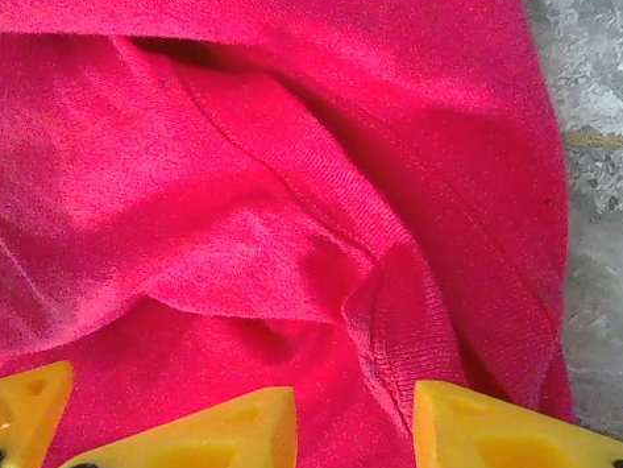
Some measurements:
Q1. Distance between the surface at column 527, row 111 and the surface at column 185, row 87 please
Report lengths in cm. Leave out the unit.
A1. 9.6

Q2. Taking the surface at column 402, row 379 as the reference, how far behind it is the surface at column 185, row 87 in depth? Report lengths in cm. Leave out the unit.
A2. 2.6

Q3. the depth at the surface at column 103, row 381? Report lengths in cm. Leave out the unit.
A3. 21.3

